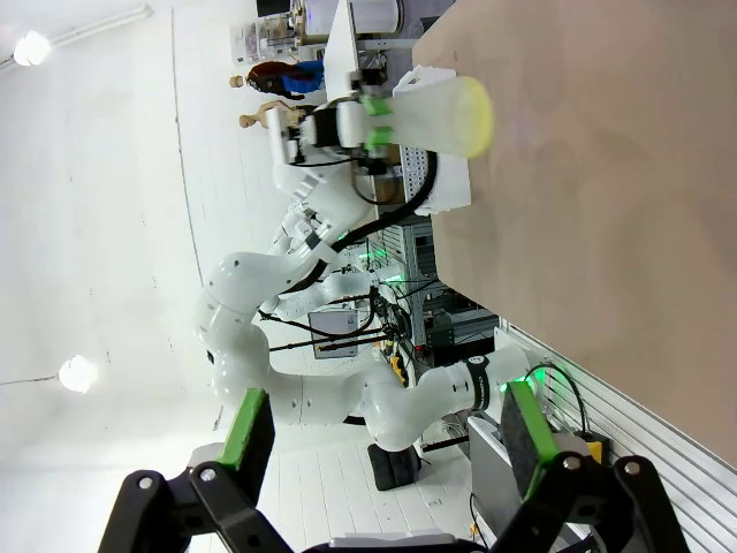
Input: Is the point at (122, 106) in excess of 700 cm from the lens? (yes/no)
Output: no
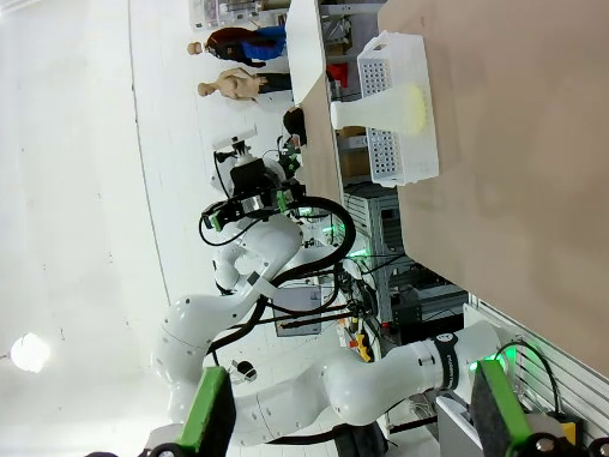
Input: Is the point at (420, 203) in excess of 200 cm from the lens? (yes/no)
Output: no
